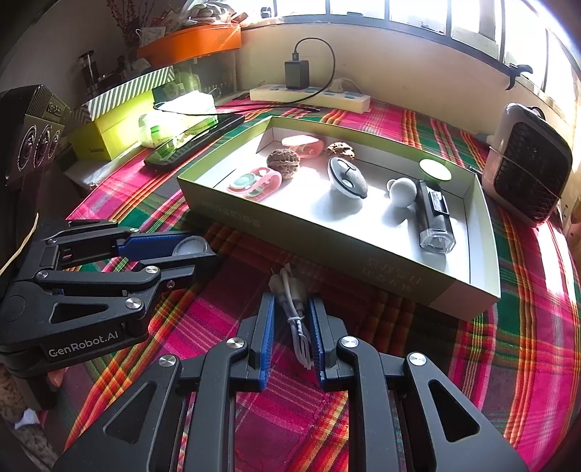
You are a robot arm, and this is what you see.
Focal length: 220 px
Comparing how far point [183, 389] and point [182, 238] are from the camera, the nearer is point [183, 389].
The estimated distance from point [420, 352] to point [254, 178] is 7 inches.
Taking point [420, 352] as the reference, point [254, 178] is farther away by 3 inches.
